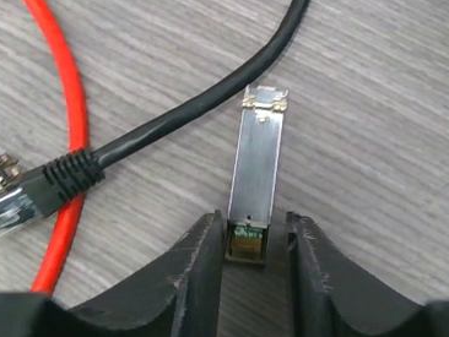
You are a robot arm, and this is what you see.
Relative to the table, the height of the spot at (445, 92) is 0.0 centimeters.
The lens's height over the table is 15.2 centimeters.
